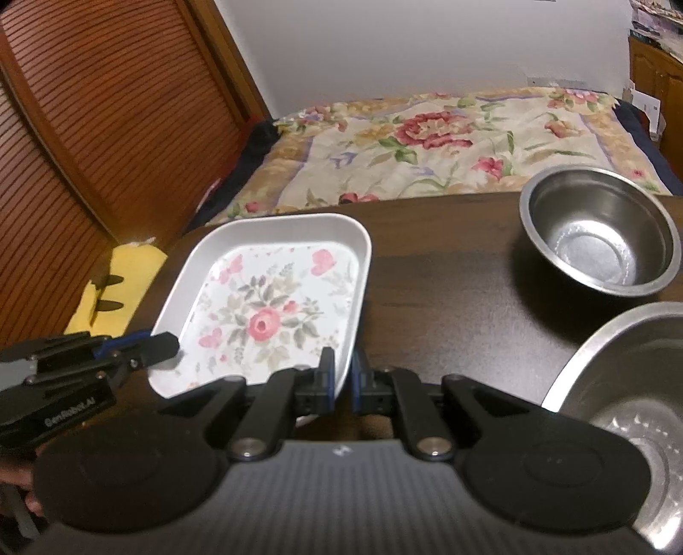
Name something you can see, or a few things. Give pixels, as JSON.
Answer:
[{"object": "larger steel bowl", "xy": [619, 405]}]

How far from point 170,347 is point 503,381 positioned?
205 millimetres

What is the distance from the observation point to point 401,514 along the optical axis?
0.039 m

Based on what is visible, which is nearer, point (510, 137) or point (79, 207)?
point (79, 207)

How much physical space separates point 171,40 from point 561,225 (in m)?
1.212

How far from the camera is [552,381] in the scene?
151 mm

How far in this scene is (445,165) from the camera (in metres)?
0.772

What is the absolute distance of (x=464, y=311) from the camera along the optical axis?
20.4 cm

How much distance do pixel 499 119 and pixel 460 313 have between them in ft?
3.147

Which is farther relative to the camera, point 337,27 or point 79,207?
point 337,27

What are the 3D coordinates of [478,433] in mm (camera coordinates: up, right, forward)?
(-35, 30, 61)

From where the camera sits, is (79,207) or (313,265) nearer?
(313,265)

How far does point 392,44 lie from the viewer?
1471mm

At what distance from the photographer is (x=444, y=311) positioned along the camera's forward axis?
20.9 centimetres

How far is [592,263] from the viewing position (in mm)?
184

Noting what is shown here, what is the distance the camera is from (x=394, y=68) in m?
1.598

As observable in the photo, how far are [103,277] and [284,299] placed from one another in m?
0.634

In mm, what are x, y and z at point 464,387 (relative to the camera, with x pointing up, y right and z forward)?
(-32, 35, 85)
